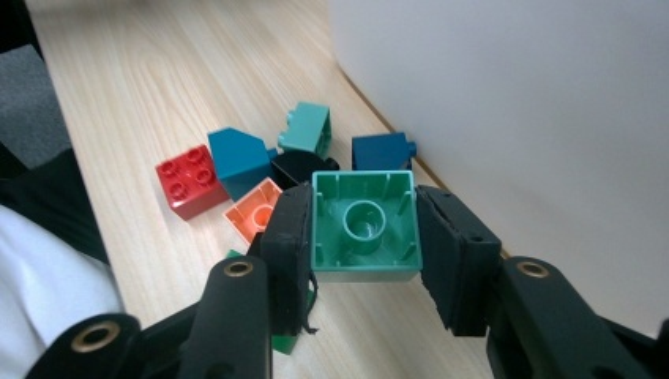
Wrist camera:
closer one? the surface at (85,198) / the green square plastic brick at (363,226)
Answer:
The green square plastic brick at (363,226) is closest.
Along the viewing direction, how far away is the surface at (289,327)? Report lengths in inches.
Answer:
It's 3.0 inches away.
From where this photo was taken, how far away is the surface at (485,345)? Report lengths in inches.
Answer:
About 6.4 inches from the camera.
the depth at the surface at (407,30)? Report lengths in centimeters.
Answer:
The camera is 14.6 centimeters from the surface at (407,30).
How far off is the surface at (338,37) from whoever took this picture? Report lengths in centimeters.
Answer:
21.4 centimeters.
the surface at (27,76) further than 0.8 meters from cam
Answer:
Yep.
